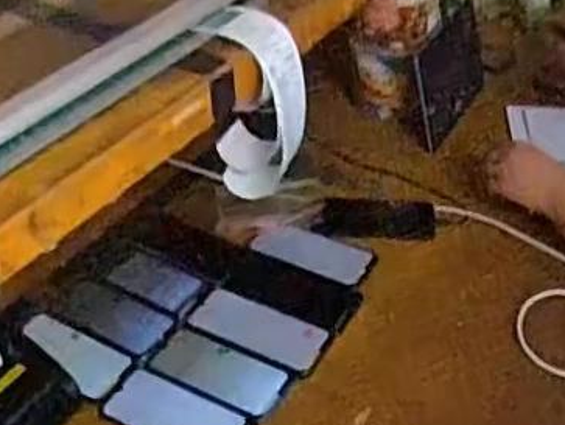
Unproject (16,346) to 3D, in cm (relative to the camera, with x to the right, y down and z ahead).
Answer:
(-30.0, 15.1, 97.0)

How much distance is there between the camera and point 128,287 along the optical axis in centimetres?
109.7

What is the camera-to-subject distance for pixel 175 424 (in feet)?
3.048

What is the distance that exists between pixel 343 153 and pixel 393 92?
183mm

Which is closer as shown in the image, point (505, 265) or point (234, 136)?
point (234, 136)

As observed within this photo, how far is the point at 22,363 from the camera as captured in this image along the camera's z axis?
3.090 ft

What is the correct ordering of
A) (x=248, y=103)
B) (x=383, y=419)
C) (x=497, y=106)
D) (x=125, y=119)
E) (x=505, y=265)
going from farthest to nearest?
(x=497, y=106)
(x=505, y=265)
(x=383, y=419)
(x=248, y=103)
(x=125, y=119)

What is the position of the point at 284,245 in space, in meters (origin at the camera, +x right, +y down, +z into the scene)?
(0.002, 0.043, 1.156)

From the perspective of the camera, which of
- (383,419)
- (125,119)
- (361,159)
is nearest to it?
(125,119)

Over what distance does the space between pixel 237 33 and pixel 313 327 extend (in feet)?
1.295

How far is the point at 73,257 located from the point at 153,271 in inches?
4.08

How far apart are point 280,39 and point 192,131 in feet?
0.480

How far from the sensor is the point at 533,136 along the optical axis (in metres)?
1.413

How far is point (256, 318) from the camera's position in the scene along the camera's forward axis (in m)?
1.054

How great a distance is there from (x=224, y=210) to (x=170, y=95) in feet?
1.650

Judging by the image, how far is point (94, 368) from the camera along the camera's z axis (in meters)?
0.983

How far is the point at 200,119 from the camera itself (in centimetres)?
73.1

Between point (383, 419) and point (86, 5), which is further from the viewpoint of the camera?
point (383, 419)

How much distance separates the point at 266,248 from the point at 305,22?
1.270 ft

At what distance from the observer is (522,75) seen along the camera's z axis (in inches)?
58.63

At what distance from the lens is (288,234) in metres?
1.167

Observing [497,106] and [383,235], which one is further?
[497,106]

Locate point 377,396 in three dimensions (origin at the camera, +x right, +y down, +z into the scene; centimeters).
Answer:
(10.5, 20.4, 97.4)
